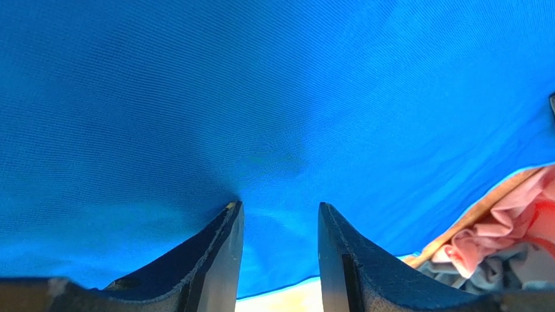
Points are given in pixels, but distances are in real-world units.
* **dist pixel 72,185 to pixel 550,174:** 60 cm
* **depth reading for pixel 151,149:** 11 cm
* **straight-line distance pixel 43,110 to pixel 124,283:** 4 cm
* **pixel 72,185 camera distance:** 10 cm
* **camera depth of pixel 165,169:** 12 cm
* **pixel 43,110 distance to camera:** 8 cm
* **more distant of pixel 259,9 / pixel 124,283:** Pixel 259,9
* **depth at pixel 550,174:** 52 cm
